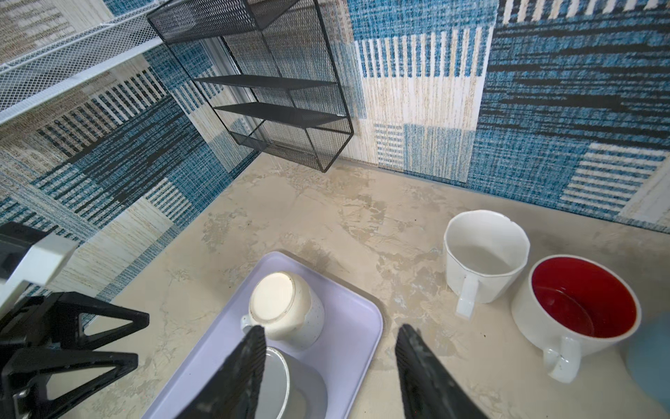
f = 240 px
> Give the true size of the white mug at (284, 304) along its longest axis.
11.2 cm
